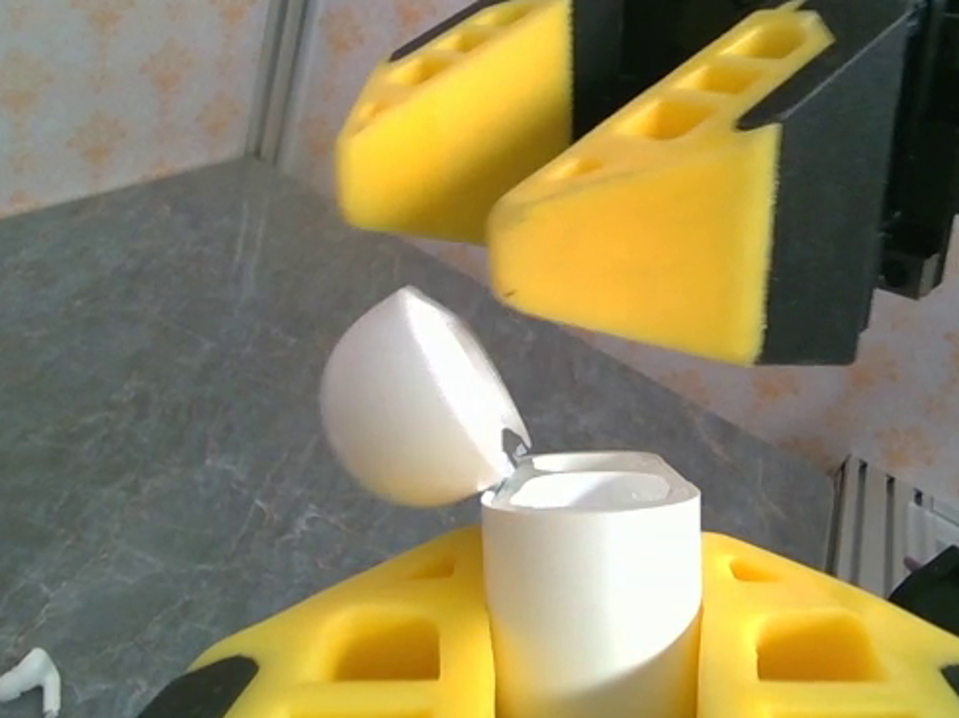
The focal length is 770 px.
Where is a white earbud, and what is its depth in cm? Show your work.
Pixel: (28, 673)
Opposite edges: (14, 666), (56, 716)
Span in pixels = sqrt((56 - 14)^2 + (716 - 666)^2) = 65 px
Real span: about 2.9 cm
Distance = focal length * real span / span in pixels = 770 * 2.9 / 65 = 34.4 cm
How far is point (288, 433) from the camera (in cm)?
53.2
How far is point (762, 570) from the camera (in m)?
0.078
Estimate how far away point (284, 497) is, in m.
0.487
